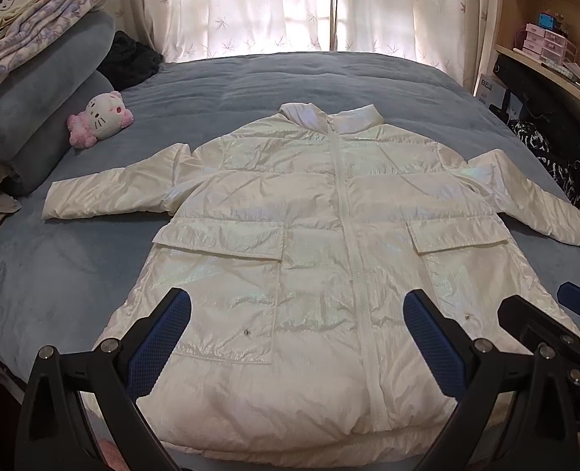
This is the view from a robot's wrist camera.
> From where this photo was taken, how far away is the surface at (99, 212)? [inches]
about 18.1 in
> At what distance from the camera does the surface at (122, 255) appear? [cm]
about 41.1 cm
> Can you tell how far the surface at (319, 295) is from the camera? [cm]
about 32.5 cm
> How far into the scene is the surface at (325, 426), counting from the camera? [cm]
about 22.2 cm
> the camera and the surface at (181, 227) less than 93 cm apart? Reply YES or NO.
YES
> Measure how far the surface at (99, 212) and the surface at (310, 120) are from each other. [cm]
about 54.5 cm
